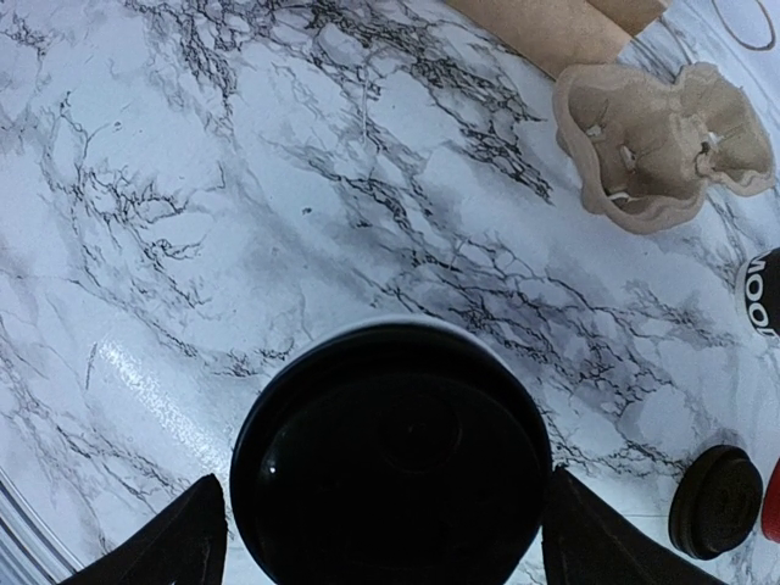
the brown paper bag at [558, 33] depth along approach from the gripper tips: 20.2 centimeters
the brown paper bag at [558, 33] horizontal side vs hand: right
distance, fingertips to the black lid at [391, 457]: 1.5 centimeters
the brown paper bag at [558, 33] up/down from approach axis (gripper frame): 13.8 centimeters up
